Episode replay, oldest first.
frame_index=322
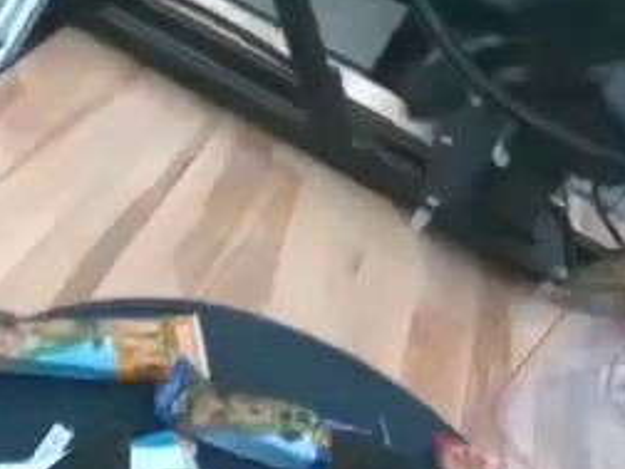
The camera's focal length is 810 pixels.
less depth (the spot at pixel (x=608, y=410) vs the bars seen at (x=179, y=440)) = the bars seen at (x=179, y=440)
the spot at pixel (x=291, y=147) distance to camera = 649 mm
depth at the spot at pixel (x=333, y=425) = 419 mm
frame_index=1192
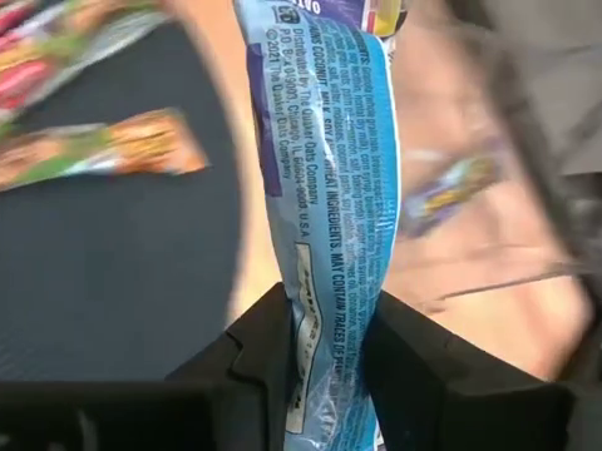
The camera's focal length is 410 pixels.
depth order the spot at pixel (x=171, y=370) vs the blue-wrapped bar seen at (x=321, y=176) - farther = the spot at pixel (x=171, y=370)
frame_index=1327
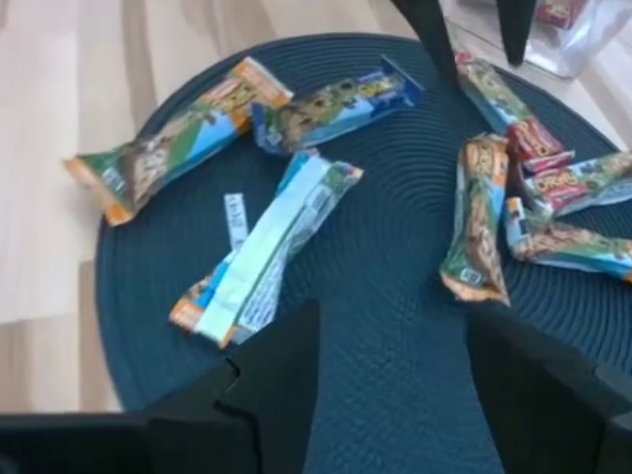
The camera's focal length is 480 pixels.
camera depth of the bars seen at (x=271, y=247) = 231 mm
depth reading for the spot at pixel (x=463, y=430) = 221 mm
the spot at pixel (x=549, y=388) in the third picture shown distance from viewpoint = 68 mm
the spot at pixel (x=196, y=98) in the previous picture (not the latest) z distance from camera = 257 mm
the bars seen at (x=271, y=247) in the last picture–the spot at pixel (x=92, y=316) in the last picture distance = 87 mm
